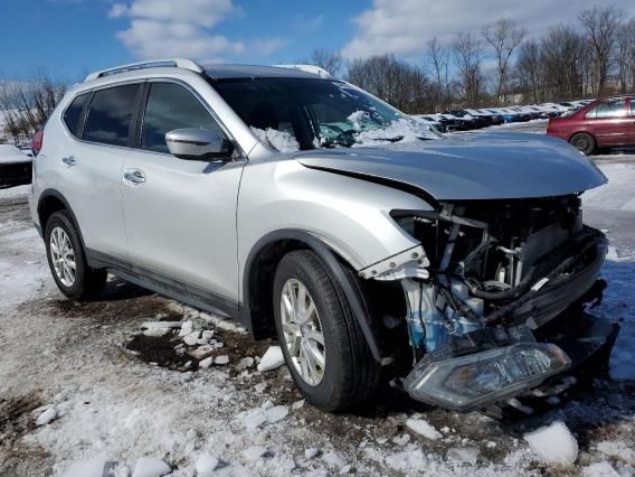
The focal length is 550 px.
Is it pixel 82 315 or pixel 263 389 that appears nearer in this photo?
pixel 263 389

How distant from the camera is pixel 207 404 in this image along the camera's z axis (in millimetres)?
2928

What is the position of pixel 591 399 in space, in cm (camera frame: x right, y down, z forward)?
(137, 80, 273)

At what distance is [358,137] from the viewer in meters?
3.41

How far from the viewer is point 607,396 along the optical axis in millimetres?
2747

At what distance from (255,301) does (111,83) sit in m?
2.38

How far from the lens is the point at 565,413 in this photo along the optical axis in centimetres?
261

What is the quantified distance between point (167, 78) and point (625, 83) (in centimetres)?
8683

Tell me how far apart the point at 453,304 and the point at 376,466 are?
2.53ft

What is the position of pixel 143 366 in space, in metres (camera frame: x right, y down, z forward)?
(-1.11, 0.82, 3.48)

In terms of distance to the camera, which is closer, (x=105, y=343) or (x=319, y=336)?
(x=319, y=336)

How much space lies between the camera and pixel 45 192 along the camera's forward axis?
4749 mm

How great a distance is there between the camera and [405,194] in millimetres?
2304

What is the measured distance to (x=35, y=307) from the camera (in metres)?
4.86

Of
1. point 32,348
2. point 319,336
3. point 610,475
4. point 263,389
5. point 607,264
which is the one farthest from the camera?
point 607,264

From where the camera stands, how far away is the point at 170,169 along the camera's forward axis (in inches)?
132

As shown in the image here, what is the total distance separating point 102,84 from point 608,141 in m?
13.3

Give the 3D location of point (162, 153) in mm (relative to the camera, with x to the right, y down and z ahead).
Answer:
(-989, -539, 3476)

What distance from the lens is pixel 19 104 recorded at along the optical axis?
49.7 metres

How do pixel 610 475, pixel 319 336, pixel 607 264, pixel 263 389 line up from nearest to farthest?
pixel 610 475, pixel 319 336, pixel 263 389, pixel 607 264

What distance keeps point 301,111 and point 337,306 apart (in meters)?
1.55

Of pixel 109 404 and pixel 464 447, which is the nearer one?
pixel 464 447

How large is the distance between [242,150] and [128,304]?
243 centimetres
